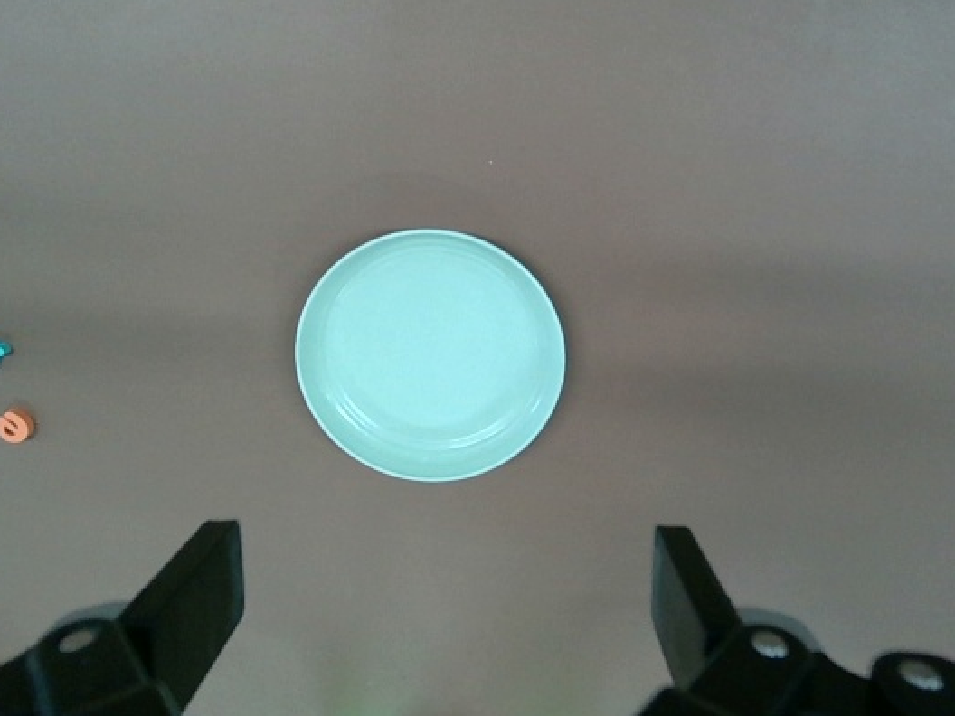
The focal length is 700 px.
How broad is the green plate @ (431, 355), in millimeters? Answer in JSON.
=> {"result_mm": 199}
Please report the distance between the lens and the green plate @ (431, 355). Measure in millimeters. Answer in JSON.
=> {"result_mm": 537}
